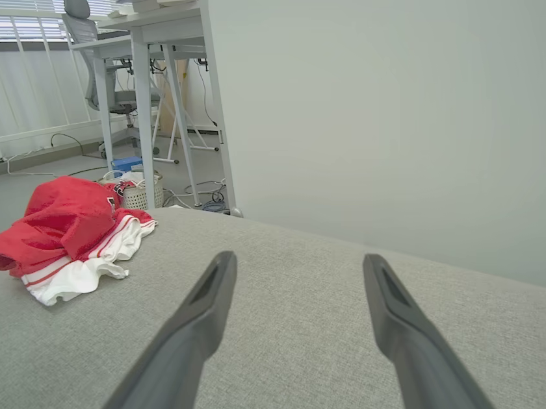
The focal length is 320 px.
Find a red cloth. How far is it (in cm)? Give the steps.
Pixel: (73, 213)
Edges: (39, 185), (77, 258)
Span in pixels = sqrt((77 - 39)^2 + (258 - 185)^2) = 82 px
Physical span: about 11.1 cm
Distance from the camera = focal length * physical span / span in pixels = 320 * 11.1 / 82 = 43.3 cm
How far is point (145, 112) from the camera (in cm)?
115.3
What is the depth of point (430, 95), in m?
0.515
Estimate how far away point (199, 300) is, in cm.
8.6
